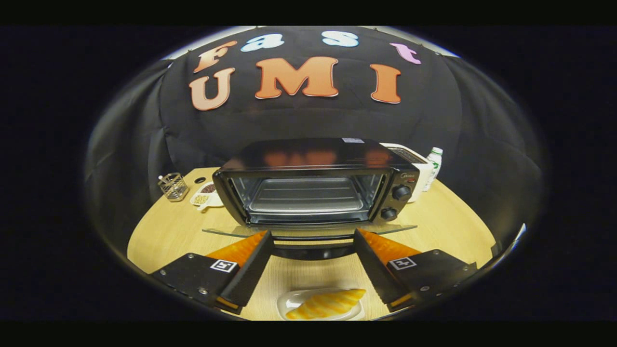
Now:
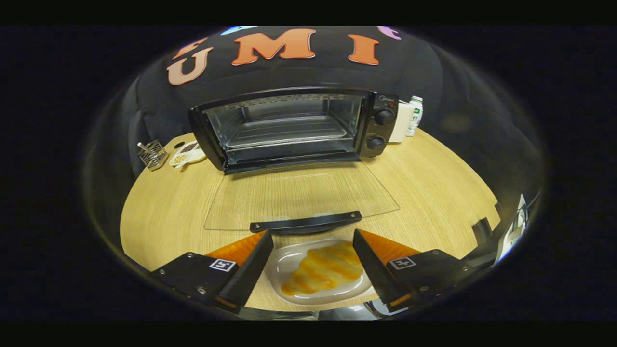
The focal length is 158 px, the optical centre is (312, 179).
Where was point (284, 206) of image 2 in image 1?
[298, 270]
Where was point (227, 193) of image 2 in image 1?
hidden
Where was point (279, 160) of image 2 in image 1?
[298, 225]
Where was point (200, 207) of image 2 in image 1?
hidden
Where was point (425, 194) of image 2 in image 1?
hidden
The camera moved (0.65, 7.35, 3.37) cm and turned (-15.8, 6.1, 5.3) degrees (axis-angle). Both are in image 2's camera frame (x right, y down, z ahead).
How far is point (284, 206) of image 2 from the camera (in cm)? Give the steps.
In image 1: (298, 270)
Lens distortion: too large to triangulate
Depth ≈ 26.3 cm
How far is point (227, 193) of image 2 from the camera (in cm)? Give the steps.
In image 1: hidden, so can't triangulate
Depth ≈ 28.4 cm
